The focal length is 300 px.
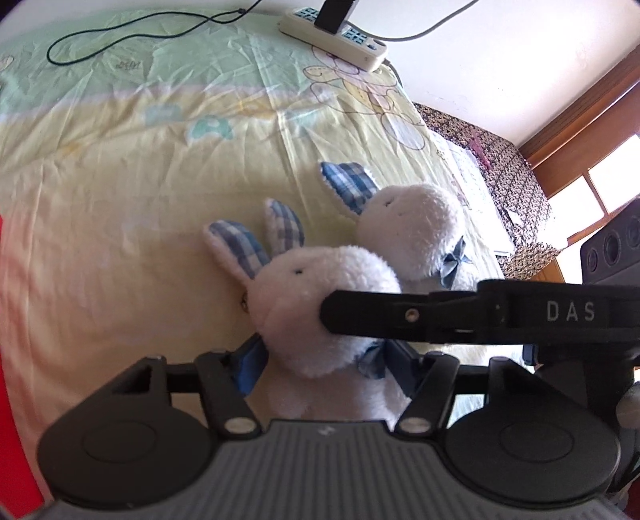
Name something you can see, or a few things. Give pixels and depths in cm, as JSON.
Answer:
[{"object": "small white bunny", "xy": [287, 303], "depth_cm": 12.4}, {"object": "power strip", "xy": [336, 43], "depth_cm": 33.8}]

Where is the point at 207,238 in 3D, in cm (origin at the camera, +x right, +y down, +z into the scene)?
(-7.5, -1.7, 17.2)

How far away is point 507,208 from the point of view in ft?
2.16

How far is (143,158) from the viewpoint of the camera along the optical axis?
178 mm

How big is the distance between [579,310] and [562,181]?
4.334ft

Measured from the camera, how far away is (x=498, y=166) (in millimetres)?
753

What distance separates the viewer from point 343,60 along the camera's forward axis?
1.182 feet

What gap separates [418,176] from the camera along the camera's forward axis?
0.996 ft

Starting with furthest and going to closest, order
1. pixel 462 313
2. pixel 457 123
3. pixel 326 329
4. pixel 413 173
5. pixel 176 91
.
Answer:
pixel 457 123 → pixel 413 173 → pixel 176 91 → pixel 326 329 → pixel 462 313

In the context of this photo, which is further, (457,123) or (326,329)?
(457,123)

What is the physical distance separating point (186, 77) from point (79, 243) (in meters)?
0.20

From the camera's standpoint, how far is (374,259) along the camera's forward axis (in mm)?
138

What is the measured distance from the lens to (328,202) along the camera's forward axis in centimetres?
23.3

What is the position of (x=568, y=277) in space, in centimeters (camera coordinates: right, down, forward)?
(105.0, 5.2, 100.8)

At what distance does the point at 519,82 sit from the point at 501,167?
11.41 inches

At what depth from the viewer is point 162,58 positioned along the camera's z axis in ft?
0.74

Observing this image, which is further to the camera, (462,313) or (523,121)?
(523,121)

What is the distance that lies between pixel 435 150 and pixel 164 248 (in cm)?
33.1
